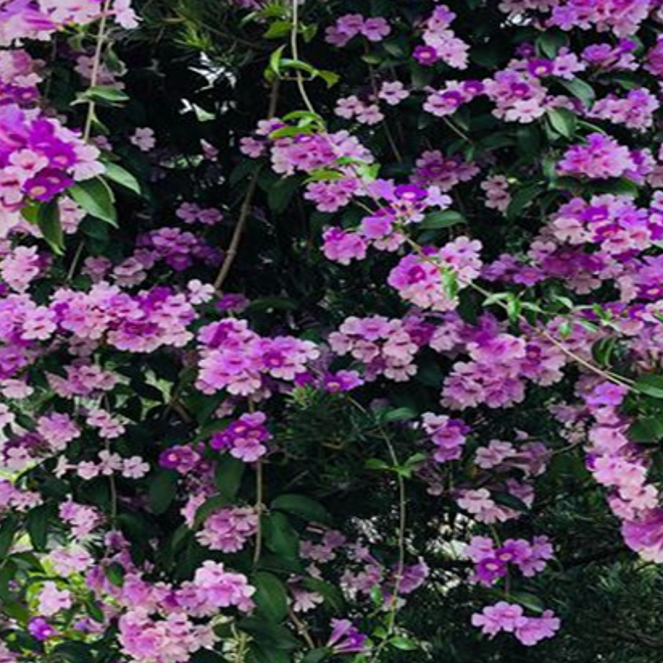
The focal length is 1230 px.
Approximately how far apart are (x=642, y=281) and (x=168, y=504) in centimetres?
61

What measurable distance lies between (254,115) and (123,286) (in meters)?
0.30

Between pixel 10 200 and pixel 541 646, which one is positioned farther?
pixel 541 646

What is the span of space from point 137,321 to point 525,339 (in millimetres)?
438

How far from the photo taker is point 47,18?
1254 millimetres

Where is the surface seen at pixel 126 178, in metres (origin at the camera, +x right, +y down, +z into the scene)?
(-0.19, -0.15, 1.16)

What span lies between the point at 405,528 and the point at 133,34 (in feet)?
2.62

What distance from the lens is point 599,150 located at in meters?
1.41

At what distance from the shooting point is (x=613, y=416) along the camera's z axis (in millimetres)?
1350

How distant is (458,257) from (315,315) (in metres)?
0.34

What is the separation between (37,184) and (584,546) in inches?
45.5

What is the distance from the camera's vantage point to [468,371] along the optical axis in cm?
141

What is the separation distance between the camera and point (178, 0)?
1.32 m

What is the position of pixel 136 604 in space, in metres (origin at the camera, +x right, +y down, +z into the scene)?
(-0.22, 0.31, 1.44)

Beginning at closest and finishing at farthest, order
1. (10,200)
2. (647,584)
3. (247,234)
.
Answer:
(10,200) → (247,234) → (647,584)

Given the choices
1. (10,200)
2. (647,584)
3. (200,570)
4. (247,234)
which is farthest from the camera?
(647,584)

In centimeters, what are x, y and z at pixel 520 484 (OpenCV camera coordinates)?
(23, 19, 155)

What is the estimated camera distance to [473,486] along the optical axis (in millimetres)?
1544

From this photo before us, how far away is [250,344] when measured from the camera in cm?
131

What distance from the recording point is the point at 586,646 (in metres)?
1.97

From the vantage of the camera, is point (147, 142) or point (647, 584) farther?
point (647, 584)

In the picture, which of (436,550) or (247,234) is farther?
(436,550)

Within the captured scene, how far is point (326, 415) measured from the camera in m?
1.38
